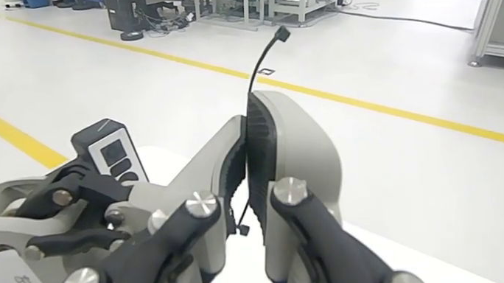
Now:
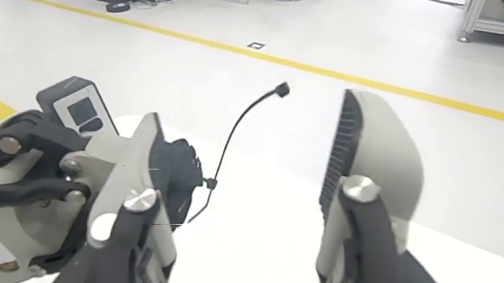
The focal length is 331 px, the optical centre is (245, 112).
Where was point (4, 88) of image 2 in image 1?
[22, 116]
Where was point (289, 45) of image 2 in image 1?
[298, 71]
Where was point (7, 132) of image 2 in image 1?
[59, 185]
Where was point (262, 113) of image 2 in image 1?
hidden
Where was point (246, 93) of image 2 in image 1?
hidden
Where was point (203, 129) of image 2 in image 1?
hidden
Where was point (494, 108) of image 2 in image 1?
out of view
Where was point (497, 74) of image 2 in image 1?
out of view
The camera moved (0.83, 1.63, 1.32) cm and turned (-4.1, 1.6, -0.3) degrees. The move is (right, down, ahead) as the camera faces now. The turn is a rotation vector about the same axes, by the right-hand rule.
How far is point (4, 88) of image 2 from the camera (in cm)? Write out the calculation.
Same point in image 1: (22, 116)
Lens distortion: small
Without the rotation = (22, 116) rotated by (4.1, -1.6, 0.3) degrees = (8, 91)
Parallax in x = 8 - 4 = 4 px, too small to triangulate
Depth by eye ≈ 207.6 cm
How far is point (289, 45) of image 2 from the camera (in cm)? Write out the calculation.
Same point in image 1: (298, 71)
Lens distortion: small
Without the rotation = (298, 71) rotated by (4.1, -1.6, 0.3) degrees = (289, 47)
Parallax in y = 47 - 45 = 2 px, too small to triangulate
Depth by eye ≈ 271.1 cm
